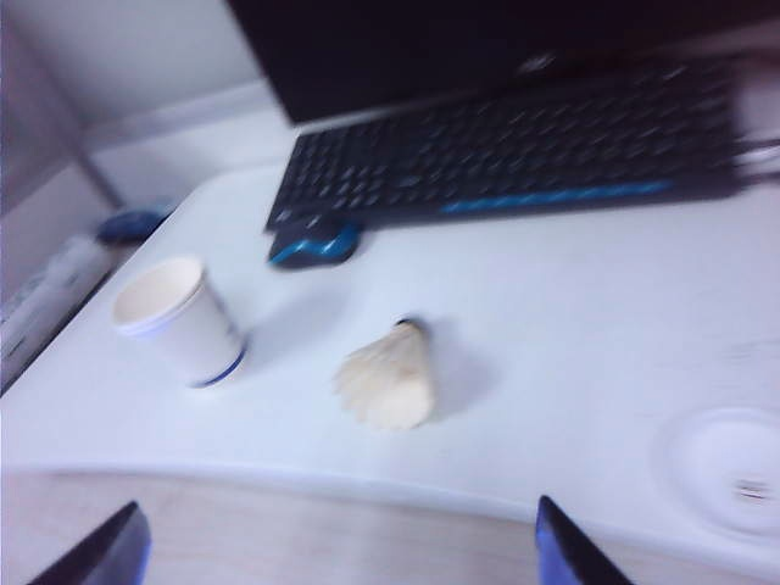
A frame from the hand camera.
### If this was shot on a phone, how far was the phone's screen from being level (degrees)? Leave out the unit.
53

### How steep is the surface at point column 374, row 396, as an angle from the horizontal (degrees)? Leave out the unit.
22

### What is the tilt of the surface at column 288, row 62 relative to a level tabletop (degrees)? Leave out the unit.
89

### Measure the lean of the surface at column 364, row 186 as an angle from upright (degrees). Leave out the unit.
72

